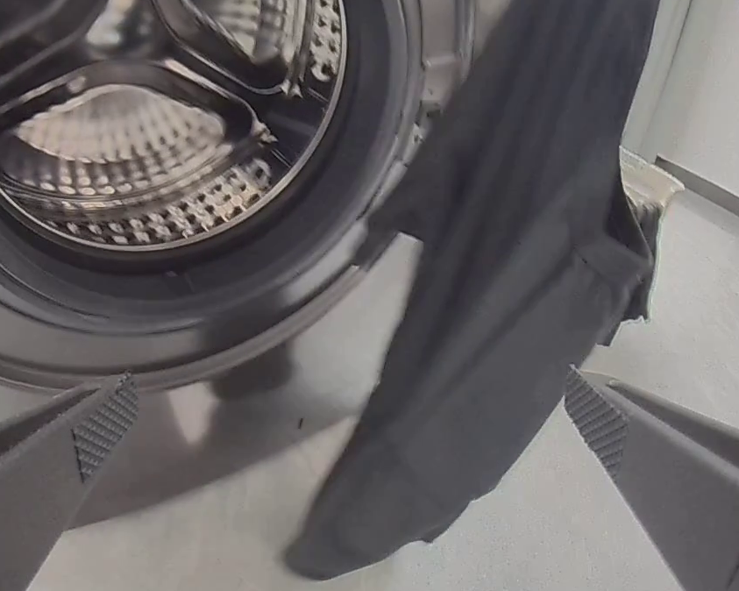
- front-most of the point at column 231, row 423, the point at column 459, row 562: The point at column 231, row 423.
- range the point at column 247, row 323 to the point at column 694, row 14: 239.5 centimetres.
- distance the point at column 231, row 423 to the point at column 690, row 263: 153.0 centimetres.
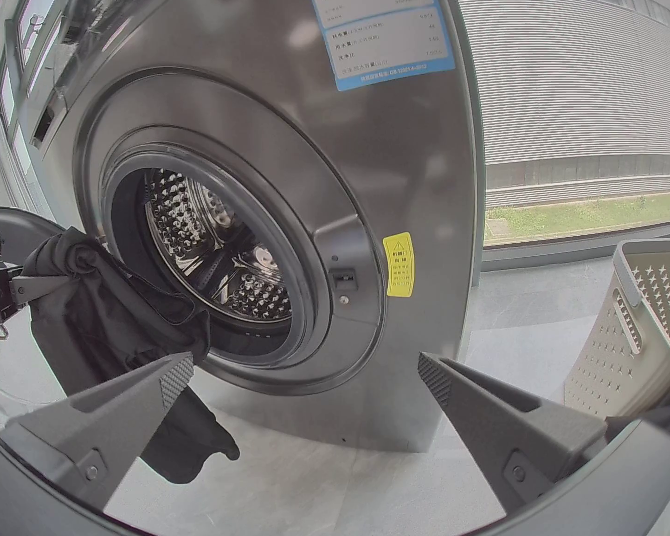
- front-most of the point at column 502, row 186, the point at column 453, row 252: The point at column 453, row 252.
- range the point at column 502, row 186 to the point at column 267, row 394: 89.0 centimetres.
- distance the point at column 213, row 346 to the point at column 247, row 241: 30.8 centimetres.
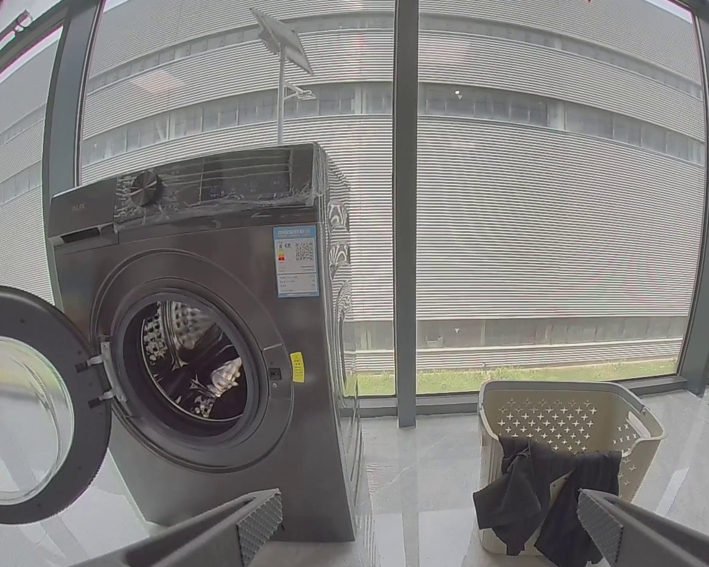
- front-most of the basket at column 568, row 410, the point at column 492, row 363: The basket at column 568, row 410.
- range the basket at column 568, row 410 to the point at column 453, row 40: 126.9 centimetres.
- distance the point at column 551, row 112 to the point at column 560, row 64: 21.6 centimetres.
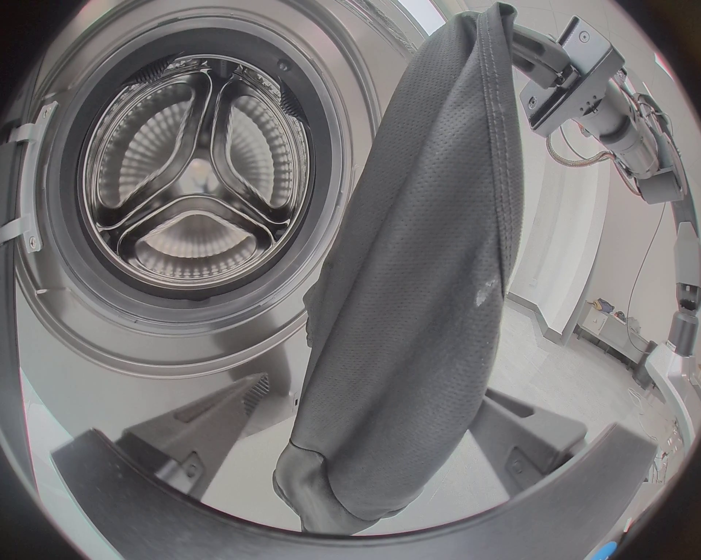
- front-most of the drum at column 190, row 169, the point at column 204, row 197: The drum at column 190, row 169.
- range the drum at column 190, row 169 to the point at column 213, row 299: 30.5 centimetres.
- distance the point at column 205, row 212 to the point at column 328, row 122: 34.2 centimetres.
